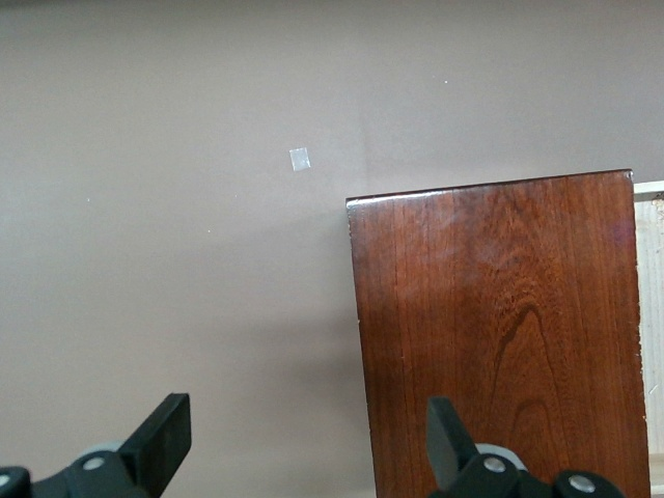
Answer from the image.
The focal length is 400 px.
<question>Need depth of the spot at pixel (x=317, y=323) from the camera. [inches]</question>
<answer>About 22.8in.</answer>
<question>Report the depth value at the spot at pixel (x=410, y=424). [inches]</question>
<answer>About 14.7in.</answer>
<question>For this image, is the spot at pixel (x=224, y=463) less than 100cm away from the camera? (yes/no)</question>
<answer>Yes.</answer>
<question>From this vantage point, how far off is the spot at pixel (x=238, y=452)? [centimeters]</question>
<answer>About 59.8cm.</answer>
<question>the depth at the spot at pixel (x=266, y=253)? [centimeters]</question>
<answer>About 57.6cm.</answer>
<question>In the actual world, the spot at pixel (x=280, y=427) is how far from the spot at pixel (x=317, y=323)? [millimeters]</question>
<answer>About 168mm.</answer>
